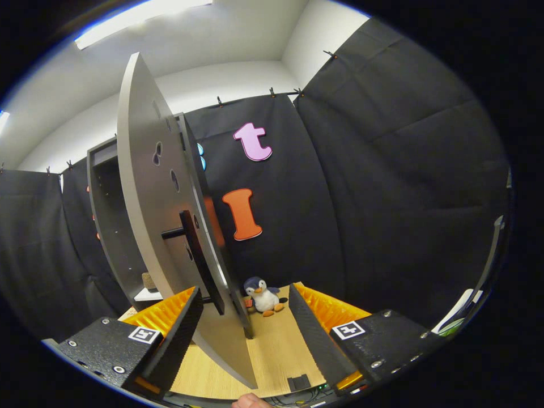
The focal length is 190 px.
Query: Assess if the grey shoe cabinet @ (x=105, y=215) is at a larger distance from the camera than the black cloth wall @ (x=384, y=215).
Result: no
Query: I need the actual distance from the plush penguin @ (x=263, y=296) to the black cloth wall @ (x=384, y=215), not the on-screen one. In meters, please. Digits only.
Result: 0.658
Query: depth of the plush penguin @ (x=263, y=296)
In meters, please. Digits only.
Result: 0.656
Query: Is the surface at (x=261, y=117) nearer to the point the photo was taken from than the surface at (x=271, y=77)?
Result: yes
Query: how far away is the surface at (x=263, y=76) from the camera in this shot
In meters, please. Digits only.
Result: 1.306
